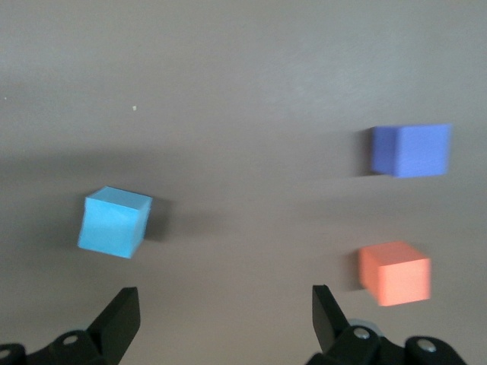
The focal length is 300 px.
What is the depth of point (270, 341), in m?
0.456
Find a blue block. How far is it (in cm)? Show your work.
Location: (116, 217)
Endpoints: (106, 253), (120, 190)
Size in pixels = √((120 − 106)² + (253 − 190)²) = 65 px
True size ≈ 7.8 cm
Depth = focal length × true size ÷ size in pixels = 300 × 7.8 ÷ 65 = 36.0 cm
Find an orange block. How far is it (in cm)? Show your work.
Location: (394, 270)
Endpoints: (360, 277), (430, 268)
Size in pixels = √((430 − 360)² + (277 − 268)²) = 71 px
True size ≈ 9.1 cm
Depth = focal length × true size ÷ size in pixels = 300 × 9.1 ÷ 71 = 38.5 cm
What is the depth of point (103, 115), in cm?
35.8
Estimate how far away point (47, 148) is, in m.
0.359
